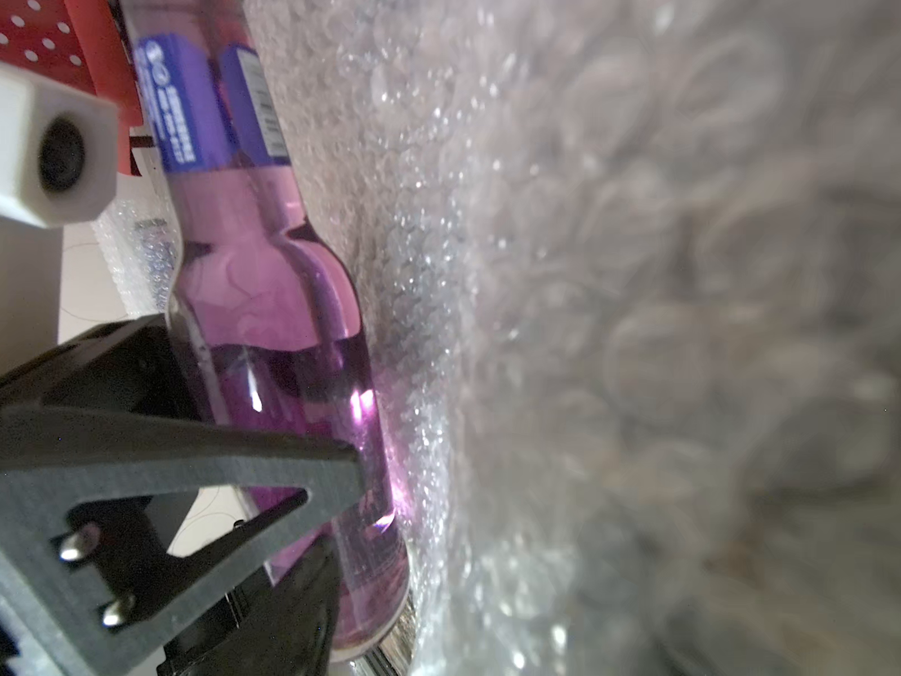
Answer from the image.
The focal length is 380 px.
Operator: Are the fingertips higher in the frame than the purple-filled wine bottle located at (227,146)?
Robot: No
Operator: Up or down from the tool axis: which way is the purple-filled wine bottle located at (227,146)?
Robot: Up
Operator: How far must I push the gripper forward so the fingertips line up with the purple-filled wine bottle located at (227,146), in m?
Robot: About 0.043 m
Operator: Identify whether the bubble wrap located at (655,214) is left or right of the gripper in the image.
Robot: Right
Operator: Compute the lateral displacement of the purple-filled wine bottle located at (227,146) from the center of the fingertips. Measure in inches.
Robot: 2.3 in to the left
